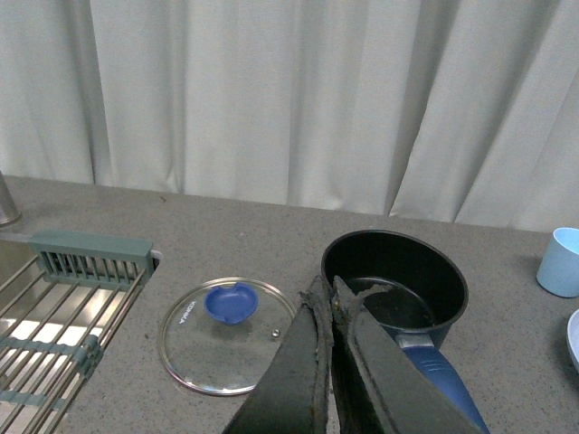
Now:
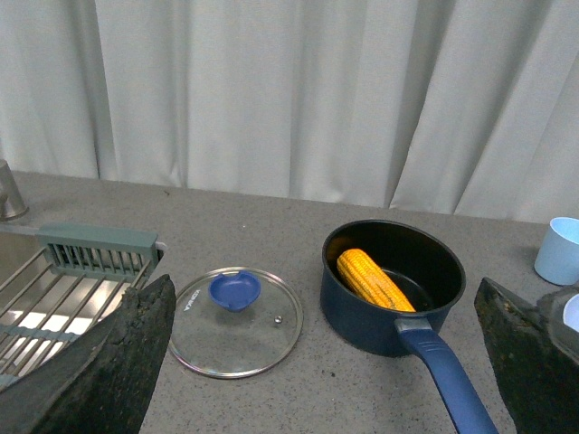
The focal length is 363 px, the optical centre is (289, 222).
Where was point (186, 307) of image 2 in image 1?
[181, 320]
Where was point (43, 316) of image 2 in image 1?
[36, 324]
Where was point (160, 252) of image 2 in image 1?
[156, 261]
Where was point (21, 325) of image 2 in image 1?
[12, 334]
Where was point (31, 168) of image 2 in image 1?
[25, 173]
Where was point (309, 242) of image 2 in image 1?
[308, 251]
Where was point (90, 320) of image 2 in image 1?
[84, 329]
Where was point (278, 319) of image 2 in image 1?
[275, 333]
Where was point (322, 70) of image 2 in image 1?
[322, 76]
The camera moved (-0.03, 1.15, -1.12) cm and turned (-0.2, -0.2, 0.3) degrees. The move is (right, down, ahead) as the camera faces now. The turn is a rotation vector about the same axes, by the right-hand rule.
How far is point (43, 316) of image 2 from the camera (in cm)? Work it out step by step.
Match in image 1: (36, 324)
Lens distortion: small
Corrected for the turn = (36, 324) rotated by (0.2, 0.2, -0.3) degrees = (39, 324)
Shift in y = 324 − 316 = 8 px, too small to triangulate
Depth ≈ 53.3 cm
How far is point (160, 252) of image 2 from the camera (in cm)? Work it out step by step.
Match in image 1: (156, 261)
Lens distortion: small
Corrected for the turn = (156, 261) rotated by (0.2, 0.2, -0.3) degrees = (158, 260)
Shift in y = 260 − 252 = 8 px, too small to triangulate
Depth ≈ 59.3 cm
